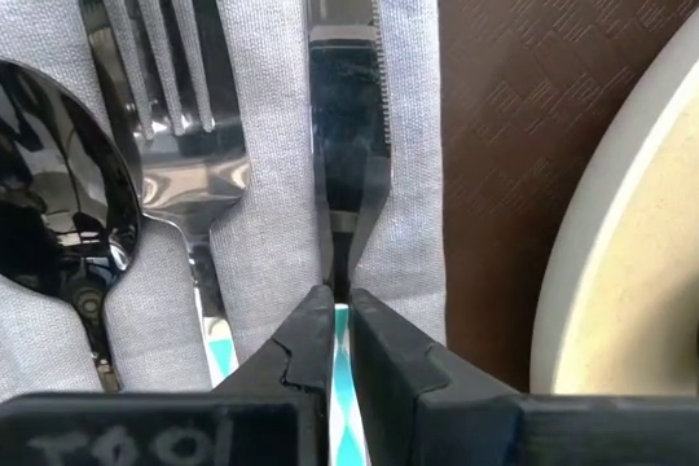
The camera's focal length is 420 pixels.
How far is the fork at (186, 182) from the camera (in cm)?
9.0
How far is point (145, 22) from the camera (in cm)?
8.1
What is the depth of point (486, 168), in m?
0.111
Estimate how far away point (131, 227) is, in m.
0.093
